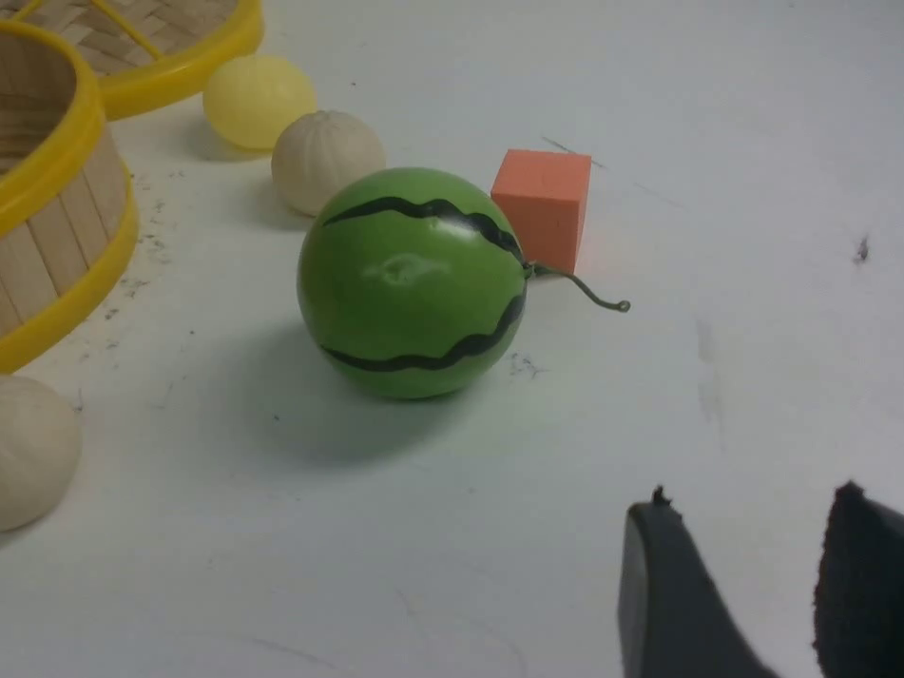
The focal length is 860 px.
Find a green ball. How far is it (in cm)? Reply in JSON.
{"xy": [413, 274], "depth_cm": 24.7}
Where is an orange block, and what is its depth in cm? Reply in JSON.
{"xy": [539, 193], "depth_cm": 31.7}
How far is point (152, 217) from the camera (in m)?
0.39
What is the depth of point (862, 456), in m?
0.27
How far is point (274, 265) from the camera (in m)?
0.36
